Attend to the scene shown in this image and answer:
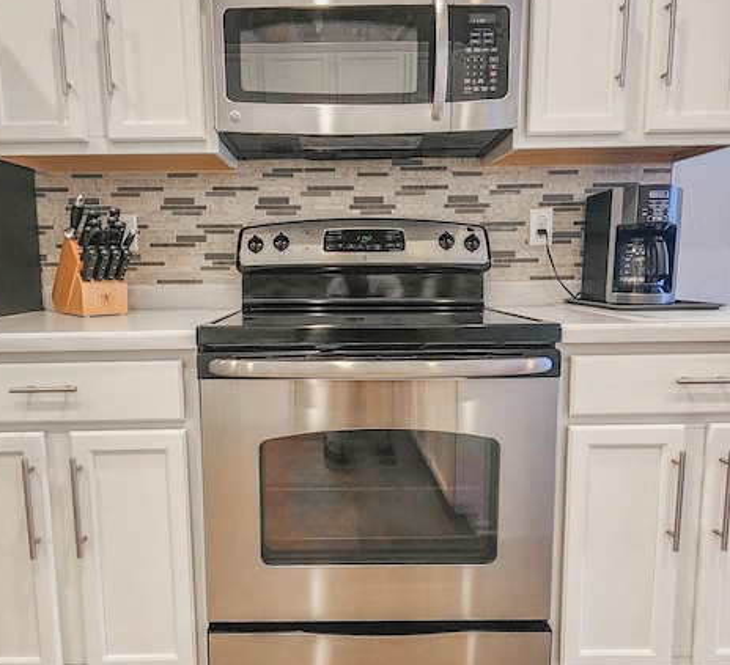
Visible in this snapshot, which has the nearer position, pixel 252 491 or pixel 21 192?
pixel 252 491

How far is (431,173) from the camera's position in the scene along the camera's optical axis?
185 cm

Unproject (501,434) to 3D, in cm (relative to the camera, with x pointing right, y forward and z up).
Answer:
(29, 131, -22)

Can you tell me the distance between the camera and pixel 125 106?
60.2 inches

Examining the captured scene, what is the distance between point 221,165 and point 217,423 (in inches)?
32.4

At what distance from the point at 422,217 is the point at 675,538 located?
42.5 inches

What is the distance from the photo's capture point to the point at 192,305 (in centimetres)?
185

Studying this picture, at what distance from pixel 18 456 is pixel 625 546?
1.35 m

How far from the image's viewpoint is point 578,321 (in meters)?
1.36

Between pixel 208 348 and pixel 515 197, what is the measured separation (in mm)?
1073

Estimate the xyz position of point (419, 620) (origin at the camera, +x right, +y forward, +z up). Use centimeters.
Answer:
(12, 135, -65)

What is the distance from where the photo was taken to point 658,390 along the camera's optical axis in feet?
4.35

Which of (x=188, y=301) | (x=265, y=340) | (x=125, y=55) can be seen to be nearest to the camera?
(x=265, y=340)

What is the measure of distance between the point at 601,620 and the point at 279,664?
2.41 feet

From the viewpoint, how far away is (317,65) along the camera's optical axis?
1521 mm

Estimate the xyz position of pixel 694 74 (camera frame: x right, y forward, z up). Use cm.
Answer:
(82, 155, 64)

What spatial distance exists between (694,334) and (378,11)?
1041 mm

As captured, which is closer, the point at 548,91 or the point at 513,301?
the point at 548,91

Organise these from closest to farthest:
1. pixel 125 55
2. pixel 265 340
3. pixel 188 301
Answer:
pixel 265 340 → pixel 125 55 → pixel 188 301

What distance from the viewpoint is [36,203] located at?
1.83 m

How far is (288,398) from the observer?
128 centimetres

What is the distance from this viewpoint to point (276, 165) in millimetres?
1831

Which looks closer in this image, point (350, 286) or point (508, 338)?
point (508, 338)
